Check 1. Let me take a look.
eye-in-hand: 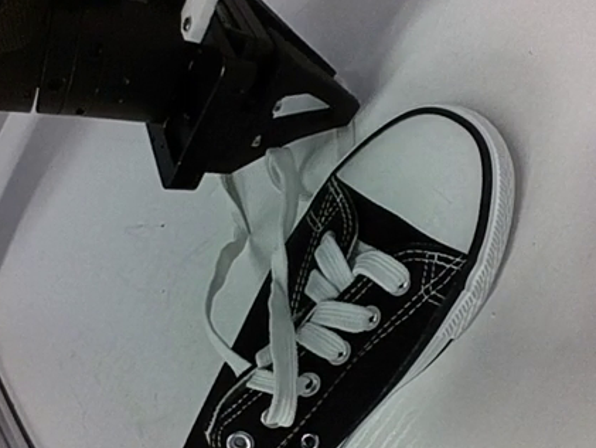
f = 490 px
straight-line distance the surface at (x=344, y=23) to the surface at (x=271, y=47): 11.5 centimetres
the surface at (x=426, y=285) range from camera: 17.3 centimetres
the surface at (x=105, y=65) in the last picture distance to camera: 16.5 centimetres
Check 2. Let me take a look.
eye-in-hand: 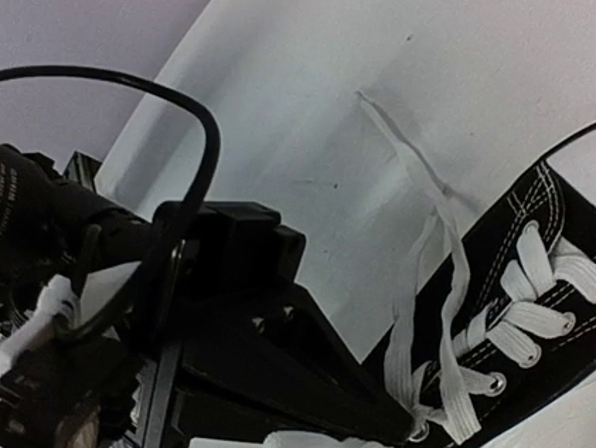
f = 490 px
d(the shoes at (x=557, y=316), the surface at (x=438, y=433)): 6.0 centimetres
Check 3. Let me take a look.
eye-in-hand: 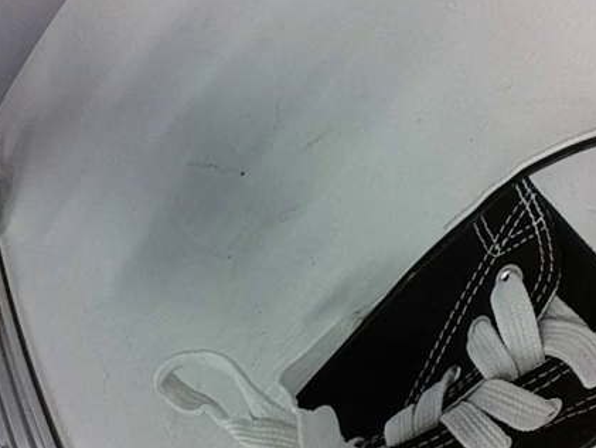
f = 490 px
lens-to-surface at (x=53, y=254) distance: 33.3 centimetres
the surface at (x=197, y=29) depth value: 29.9 centimetres
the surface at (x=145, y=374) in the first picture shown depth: 28.5 centimetres
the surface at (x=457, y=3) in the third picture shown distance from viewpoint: 20.1 centimetres
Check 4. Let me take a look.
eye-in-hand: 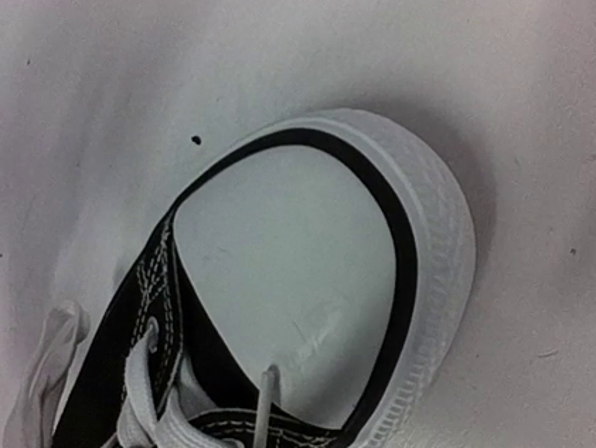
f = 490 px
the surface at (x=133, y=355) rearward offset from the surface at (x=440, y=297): 2.4 centimetres
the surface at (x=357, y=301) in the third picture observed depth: 19.5 centimetres
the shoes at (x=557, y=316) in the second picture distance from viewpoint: 14.4 centimetres
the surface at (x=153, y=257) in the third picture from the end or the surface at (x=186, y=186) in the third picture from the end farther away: the surface at (x=186, y=186) in the third picture from the end
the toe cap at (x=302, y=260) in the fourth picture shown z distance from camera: 9.6 centimetres
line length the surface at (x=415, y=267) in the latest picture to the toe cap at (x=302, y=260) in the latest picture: 2.2 centimetres
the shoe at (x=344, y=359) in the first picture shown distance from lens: 17.1 centimetres
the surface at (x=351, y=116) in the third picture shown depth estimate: 21.8 centimetres
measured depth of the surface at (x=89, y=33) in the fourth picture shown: 21.1 centimetres
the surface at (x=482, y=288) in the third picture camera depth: 13.6 centimetres
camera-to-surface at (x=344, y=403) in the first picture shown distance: 18.1 centimetres
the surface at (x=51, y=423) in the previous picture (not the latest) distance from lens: 29.5 centimetres
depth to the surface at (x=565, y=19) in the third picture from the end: 22.5 centimetres
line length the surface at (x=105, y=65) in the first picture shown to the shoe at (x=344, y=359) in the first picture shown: 13.9 centimetres
